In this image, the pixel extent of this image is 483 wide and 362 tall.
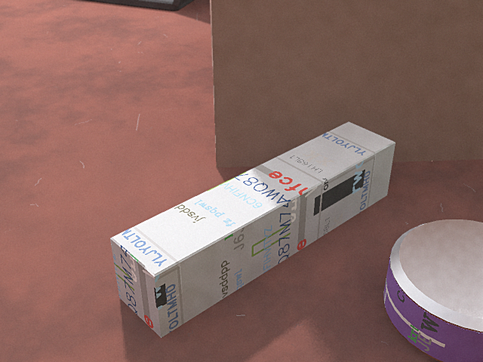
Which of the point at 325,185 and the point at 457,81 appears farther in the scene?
the point at 457,81

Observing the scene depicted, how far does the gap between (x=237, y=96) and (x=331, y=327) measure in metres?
0.178

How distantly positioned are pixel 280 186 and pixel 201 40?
0.373 m

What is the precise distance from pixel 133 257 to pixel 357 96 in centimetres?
21.0

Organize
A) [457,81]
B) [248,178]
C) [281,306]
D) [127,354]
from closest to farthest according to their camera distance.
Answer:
[127,354], [281,306], [248,178], [457,81]

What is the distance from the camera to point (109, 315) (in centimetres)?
32.3

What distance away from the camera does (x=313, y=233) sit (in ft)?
1.214

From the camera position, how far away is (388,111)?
43.2 centimetres

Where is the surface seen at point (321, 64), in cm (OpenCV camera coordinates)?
(5.4, -8.0, 40.9)

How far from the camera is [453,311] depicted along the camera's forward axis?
277 mm

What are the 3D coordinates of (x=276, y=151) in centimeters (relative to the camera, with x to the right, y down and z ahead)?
(2.6, -2.2, 44.5)

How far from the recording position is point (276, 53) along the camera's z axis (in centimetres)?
40.3

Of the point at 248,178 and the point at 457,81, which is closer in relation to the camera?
the point at 248,178

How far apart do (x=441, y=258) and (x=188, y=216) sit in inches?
5.29

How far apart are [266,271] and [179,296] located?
2.60 inches

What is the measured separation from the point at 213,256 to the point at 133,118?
0.784 ft

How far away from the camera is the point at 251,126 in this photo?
1.417 ft

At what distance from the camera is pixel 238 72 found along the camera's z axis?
0.408m

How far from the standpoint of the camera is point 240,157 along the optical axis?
446mm

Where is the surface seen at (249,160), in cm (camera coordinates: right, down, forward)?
(0.6, -1.6, 44.7)

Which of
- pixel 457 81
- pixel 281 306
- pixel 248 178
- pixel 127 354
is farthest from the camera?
pixel 457 81

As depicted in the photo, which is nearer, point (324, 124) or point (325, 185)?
point (325, 185)

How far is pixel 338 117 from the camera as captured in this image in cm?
43.2
